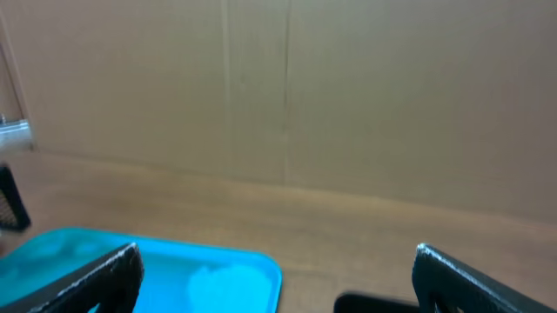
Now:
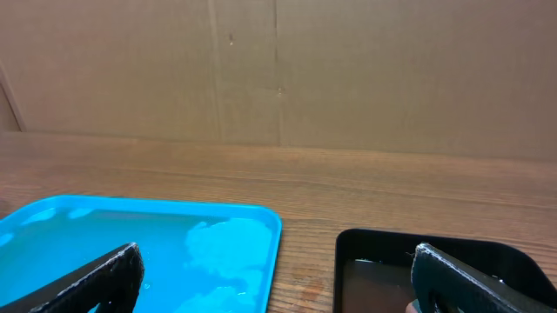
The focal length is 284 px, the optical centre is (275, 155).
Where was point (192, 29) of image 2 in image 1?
[207, 70]
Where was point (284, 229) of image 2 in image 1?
[284, 281]
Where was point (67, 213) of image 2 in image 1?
[73, 249]
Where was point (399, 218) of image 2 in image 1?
[398, 277]
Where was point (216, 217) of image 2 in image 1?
[218, 263]
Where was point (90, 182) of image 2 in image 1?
[97, 213]
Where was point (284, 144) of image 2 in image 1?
[287, 184]
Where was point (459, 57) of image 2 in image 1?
[461, 116]
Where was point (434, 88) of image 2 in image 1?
[437, 143]
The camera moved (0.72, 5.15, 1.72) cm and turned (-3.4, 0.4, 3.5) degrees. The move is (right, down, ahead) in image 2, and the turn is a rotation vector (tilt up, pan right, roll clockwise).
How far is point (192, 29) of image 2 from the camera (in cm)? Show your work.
In image 1: (207, 70)
Lens distortion: small
Corrected for the turn = (207, 70) rotated by (3.4, -0.4, -3.5) degrees = (198, 56)
Parallax in y = 56 − 29 = 27 px
Pixels from centre = 56 − 155 = -99 px
Depth = (focal length × move down − pixels from centre × move ahead) / parallax = (284 × 5.15 − (-99) × 1.72) / 27 = (1462.6 − (-170.28)) / 27 = 1632.88 / 27 = 60.5 cm
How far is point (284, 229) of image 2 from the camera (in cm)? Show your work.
In image 1: (284, 281)
Lens distortion: small
Corrected for the turn = (284, 281) rotated by (3.4, -0.4, -3.5) degrees = (289, 261)
Parallax in y = 261 − 229 = 32 px
Pixels from centre = 261 − 155 = 106 px
Depth = (focal length × move down − pixels from centre × move ahead) / parallax = (284 × 5.15 − 106 × 1.72) / 32 = (1462.6 − 182.32) / 32 = 1280.28 / 32 = 40.0 cm
